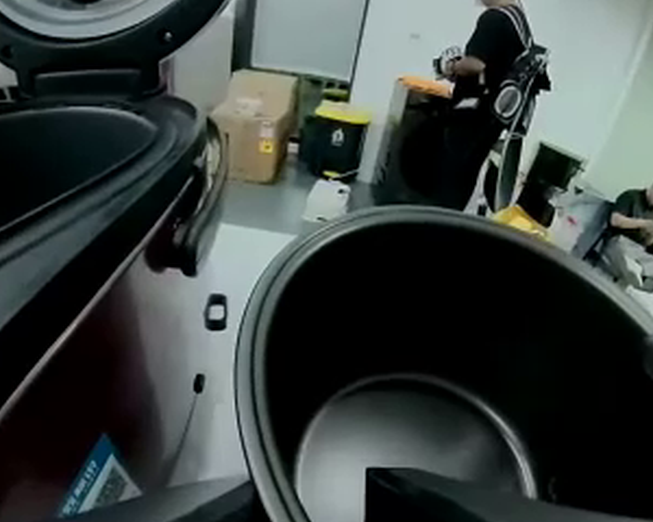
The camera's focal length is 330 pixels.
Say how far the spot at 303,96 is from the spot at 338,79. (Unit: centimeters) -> approx. 34 centimetres
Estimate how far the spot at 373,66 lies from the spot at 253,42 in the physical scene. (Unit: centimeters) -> approx. 102 centimetres
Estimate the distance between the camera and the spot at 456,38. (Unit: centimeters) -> approx. 223 centimetres
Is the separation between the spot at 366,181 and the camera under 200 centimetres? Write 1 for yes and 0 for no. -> 0
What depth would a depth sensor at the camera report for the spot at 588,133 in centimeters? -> approx. 254 centimetres
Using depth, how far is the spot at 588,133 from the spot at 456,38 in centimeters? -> approx. 154 centimetres
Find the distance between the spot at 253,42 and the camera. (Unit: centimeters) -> approx. 254 centimetres
